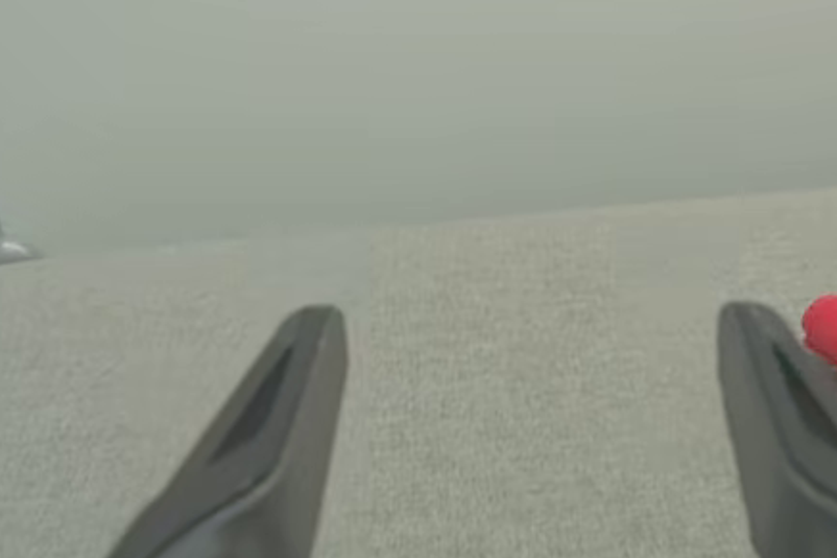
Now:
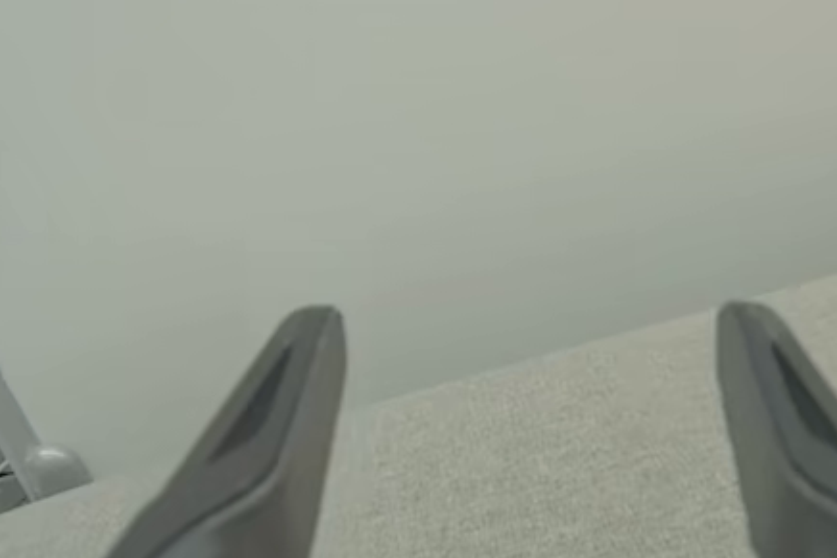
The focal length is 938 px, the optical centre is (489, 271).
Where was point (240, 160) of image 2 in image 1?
out of view
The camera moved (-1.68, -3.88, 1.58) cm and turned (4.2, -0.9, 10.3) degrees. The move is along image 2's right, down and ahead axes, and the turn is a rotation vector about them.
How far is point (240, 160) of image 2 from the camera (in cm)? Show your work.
Match in image 1: out of view, so can't triangulate
Depth by eye ~ 61.3 cm
